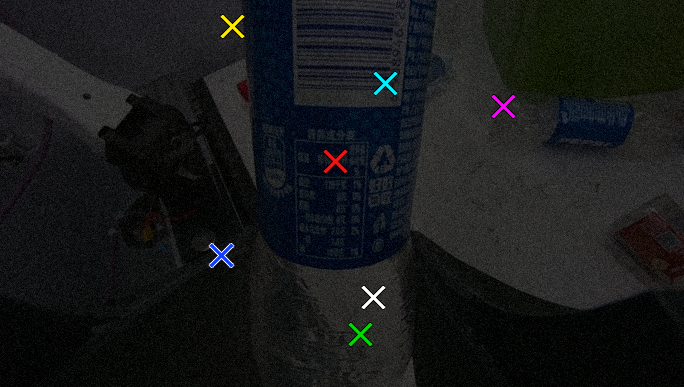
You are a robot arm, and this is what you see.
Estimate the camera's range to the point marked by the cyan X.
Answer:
Seen from the camera, the point marked by the cyan X lies at a depth of 0.082 meters.
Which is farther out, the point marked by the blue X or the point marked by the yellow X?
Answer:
Of the pair the point marked by the blue X and the point marked by the yellow X, the one farther out is the point marked by the yellow X.
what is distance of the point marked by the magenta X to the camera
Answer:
Seen from the camera, the point marked by the magenta X lies at a depth of 0.424 meters.
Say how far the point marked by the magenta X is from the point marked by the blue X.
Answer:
The point marked by the magenta X and the point marked by the blue X sit about 0.414 meters from each other.
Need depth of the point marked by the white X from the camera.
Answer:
Looking through the camera, the point marked by the white X is about 0.103 meters away.
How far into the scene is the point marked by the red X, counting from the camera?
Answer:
The depth of the point marked by the red X is 0.086 meters.
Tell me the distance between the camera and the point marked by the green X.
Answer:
The point marked by the green X is at a depth of 0.105 meters.
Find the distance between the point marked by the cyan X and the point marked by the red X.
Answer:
The point marked by the cyan X and the point marked by the red X are 0.022 meters apart.
